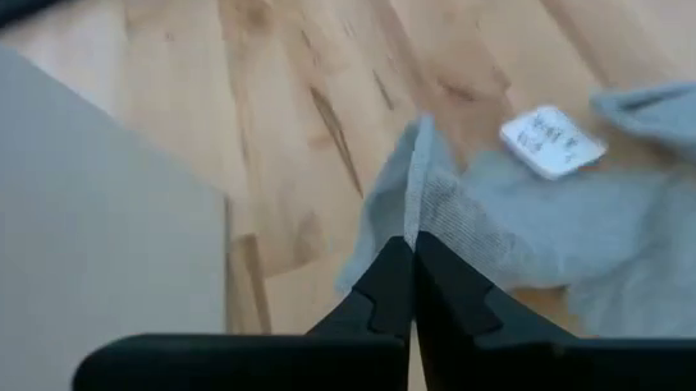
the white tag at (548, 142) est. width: 0.043 m
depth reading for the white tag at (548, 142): 0.218 m
